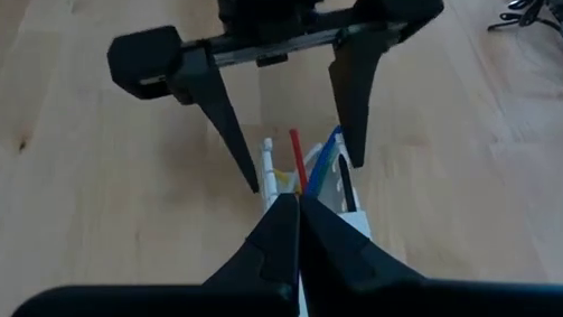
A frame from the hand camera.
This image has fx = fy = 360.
Query: How far away from the viewer does point (175, 248) sit?
[1] 13.3 cm
[2] 23.2 cm
Result: 2
Query: Tell me how far it is between point (1, 245) and point (527, 257).
[1] 34.2 cm
[2] 55.7 cm
[3] 90.8 cm
[4] 21.0 cm
Result: 1
Query: At what distance from the camera does point (527, 257) appear?
[1] 14.3 cm
[2] 25.0 cm
Result: 2
Query: Depth of point (322, 35) from the viewer?
[1] 22.2 cm
[2] 76.9 cm
[3] 143.1 cm
[4] 41.3 cm
Result: 1
Query: Give me the depth of point (41, 169).
[1] 24.9 cm
[2] 13.7 cm
Result: 1
